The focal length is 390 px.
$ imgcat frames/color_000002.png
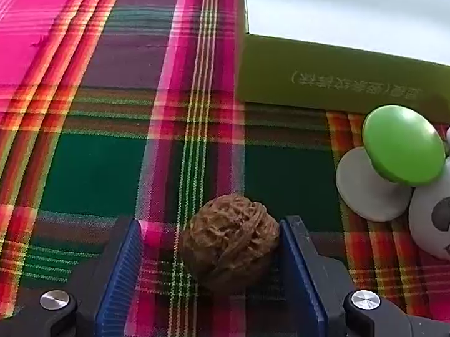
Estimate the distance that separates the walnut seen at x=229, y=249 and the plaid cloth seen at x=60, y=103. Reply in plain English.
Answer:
Somewhere around 102 mm.
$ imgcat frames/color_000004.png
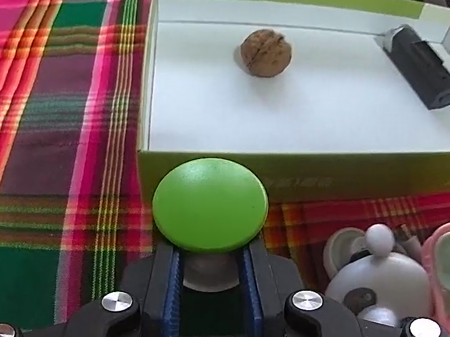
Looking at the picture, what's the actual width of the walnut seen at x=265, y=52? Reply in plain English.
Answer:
Something like 30 mm.
